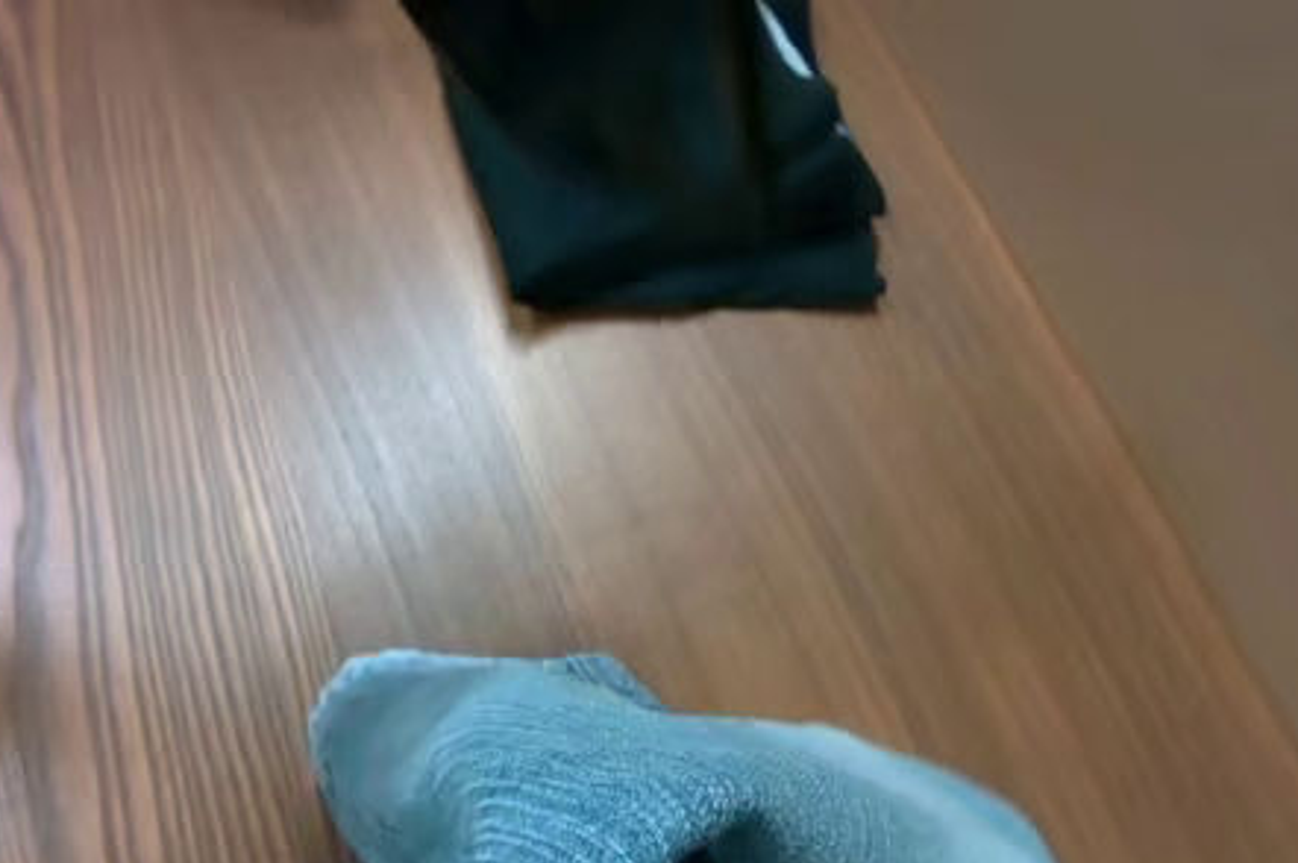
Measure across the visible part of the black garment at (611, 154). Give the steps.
Real span ≈ 24.2 cm
Endpoints: (465, 154), (858, 154)
Span in pixels = 858 − 465 = 393 px
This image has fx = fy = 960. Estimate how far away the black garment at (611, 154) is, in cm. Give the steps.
Depth = focal length × real span ÷ span in pixels = 960 × 24.2 ÷ 393 = 59.1 cm
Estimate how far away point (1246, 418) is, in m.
0.53
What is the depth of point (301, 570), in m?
0.49
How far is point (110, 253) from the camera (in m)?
0.54
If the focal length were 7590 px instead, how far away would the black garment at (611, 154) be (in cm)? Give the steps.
Depth = focal length × real span ÷ span in pixels = 7590 × 24.2 ÷ 393 = 467.4 cm
